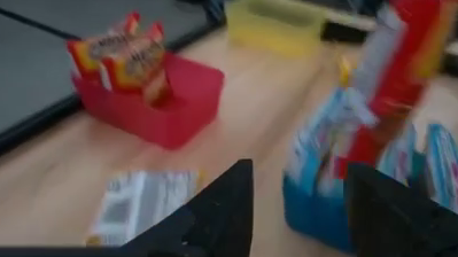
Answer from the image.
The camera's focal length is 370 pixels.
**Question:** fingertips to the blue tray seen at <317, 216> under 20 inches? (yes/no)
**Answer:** yes

